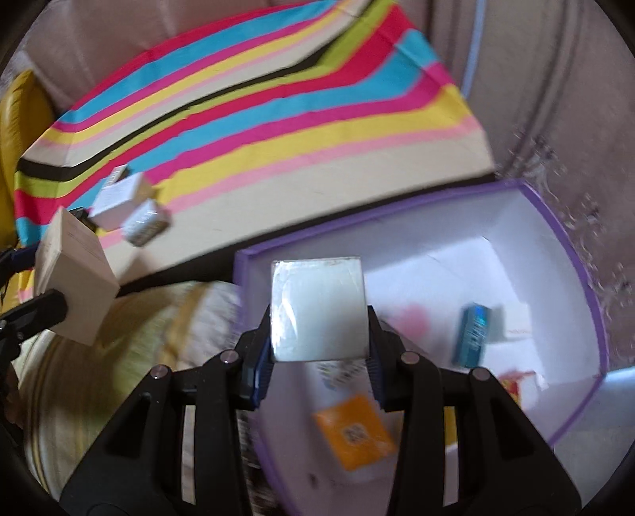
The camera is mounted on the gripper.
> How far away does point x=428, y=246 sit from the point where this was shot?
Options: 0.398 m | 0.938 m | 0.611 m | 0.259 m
0.259 m
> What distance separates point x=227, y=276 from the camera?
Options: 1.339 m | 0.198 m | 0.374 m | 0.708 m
0.198 m
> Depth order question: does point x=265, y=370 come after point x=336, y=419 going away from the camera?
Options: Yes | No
No
